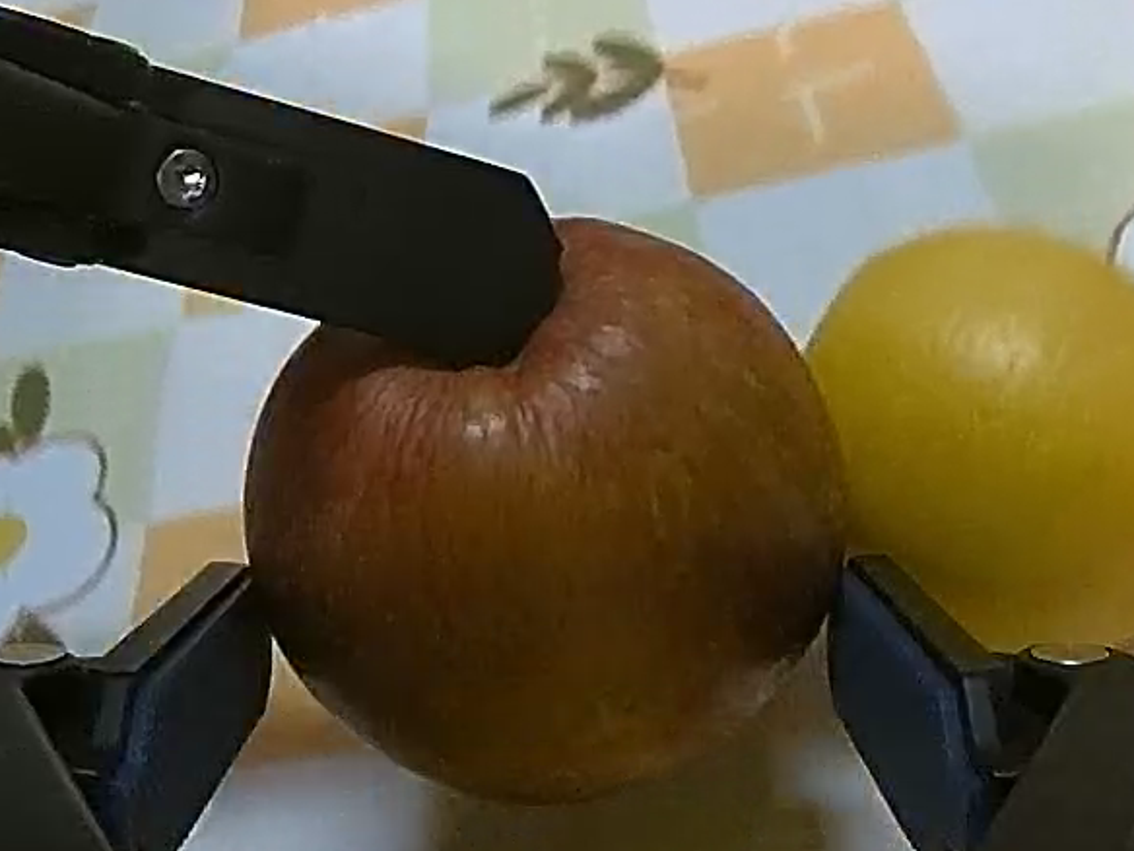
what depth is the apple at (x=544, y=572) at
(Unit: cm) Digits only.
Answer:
12.0
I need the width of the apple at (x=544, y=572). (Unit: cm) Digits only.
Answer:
5.5
